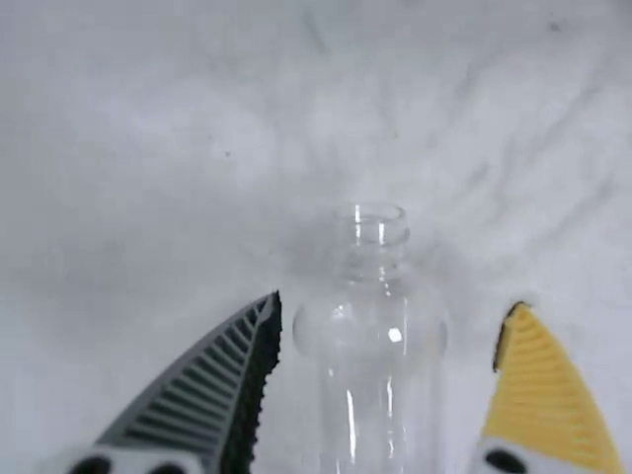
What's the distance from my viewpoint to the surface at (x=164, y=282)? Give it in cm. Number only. 14.4
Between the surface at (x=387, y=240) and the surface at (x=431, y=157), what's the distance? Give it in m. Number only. 0.028
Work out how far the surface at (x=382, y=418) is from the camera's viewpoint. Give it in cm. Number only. 14.6
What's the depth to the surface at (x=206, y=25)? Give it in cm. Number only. 11.4
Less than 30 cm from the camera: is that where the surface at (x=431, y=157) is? yes
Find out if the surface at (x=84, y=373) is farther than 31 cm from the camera no
